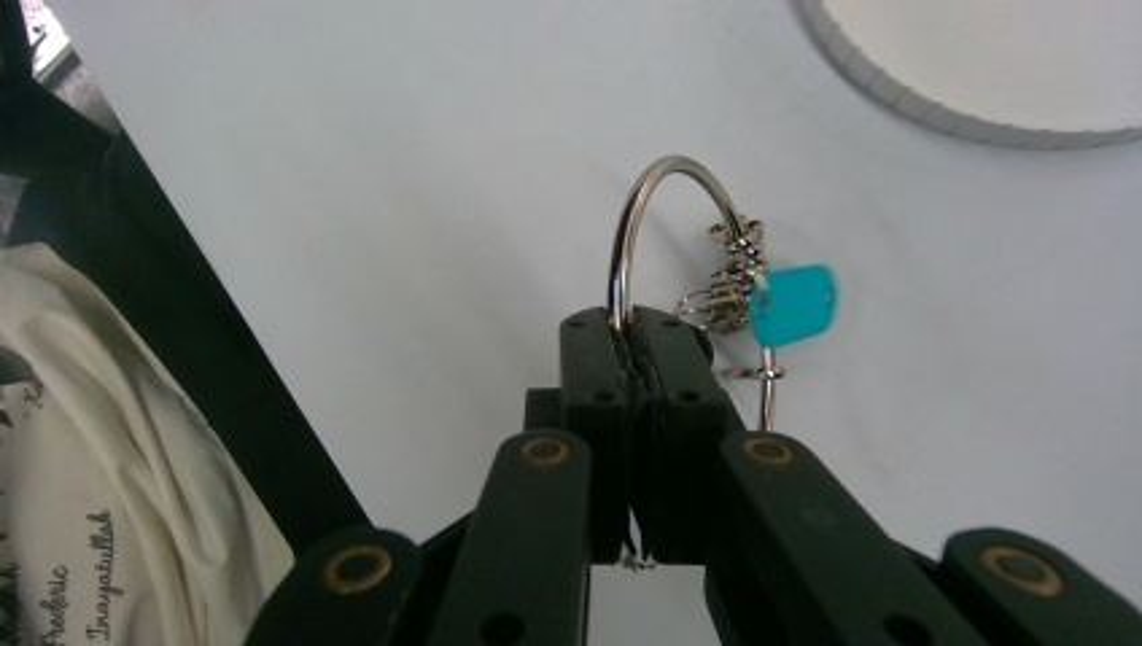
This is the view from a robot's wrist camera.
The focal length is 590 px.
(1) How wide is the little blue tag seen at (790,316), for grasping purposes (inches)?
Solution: Looks like 1.1 in.
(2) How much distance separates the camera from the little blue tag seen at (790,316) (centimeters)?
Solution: 18.2 cm from the camera.
